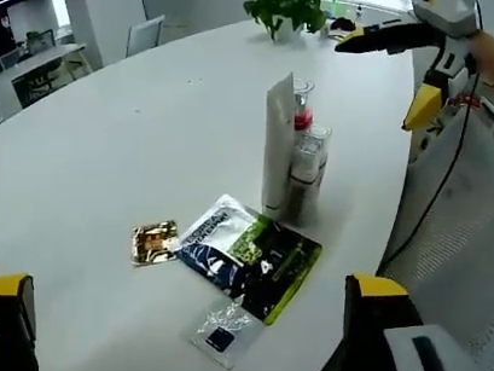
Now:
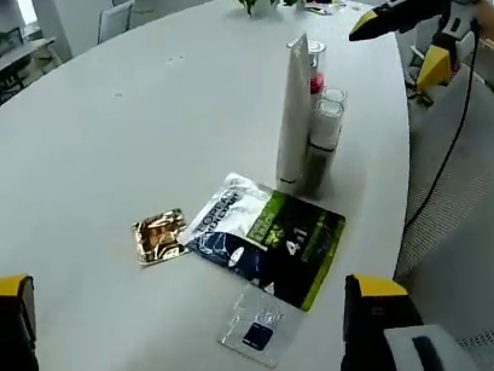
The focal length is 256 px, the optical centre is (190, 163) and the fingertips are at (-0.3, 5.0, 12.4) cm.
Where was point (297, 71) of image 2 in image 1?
[276, 112]
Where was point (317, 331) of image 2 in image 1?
[277, 342]
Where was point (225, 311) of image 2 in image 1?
[197, 313]
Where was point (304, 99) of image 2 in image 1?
[286, 136]
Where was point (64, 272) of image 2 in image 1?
[65, 266]
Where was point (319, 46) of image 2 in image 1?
[308, 86]
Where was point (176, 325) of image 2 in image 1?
[154, 320]
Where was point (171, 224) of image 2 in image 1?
[165, 233]
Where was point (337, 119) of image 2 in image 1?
[316, 155]
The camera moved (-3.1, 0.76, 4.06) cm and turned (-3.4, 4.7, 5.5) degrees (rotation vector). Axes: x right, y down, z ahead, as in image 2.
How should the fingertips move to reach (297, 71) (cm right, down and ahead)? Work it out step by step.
Same point in image 1: (276, 112)
Lens distortion: too large to triangulate
Estimated depth ≈ 17.6 cm
Right of the camera ≈ 8.3 cm
Down from the camera ≈ -7.1 cm
Offset = (right, down, depth) - fingertips = (8.3, -7.1, 17.6) - (-0.3, 5.0, 12.4) = (8.6, -12.1, 5.2) cm
Between the fingers? no
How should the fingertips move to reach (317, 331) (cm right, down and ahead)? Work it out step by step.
Same point in image 1: (277, 342)
Lens distortion: too large to triangulate
Estimated depth ≈ 17.4 cm
Right of the camera ≈ 11.5 cm
Down from the camera ≈ 15.3 cm
Offset = (right, down, depth) - fingertips = (11.5, 15.3, 17.4) - (-0.3, 5.0, 12.4) = (11.8, 10.3, 5.0) cm
Between the fingers? no
